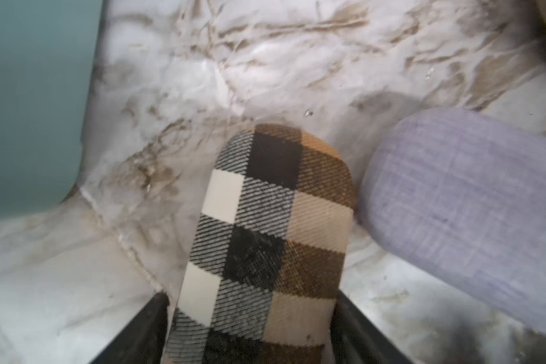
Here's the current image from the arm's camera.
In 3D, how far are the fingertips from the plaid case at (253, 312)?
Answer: approx. 27 mm
